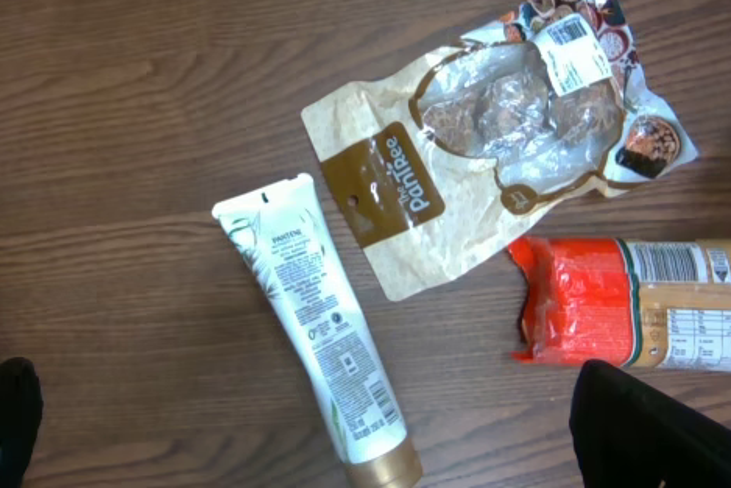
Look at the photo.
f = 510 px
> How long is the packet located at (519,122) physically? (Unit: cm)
22.5cm
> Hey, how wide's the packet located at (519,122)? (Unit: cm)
13.7cm
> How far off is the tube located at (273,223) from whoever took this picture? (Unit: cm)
34.5cm
